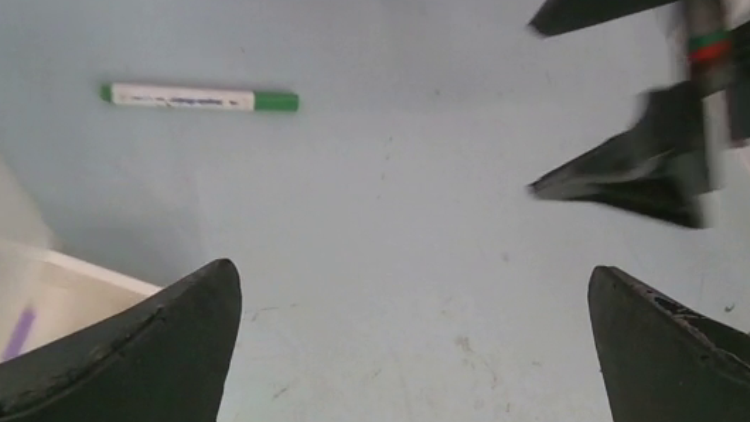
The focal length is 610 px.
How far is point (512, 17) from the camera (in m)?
0.514
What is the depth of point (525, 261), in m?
0.445
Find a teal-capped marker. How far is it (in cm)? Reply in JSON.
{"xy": [125, 95], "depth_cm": 38.2}
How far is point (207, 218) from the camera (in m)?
0.380
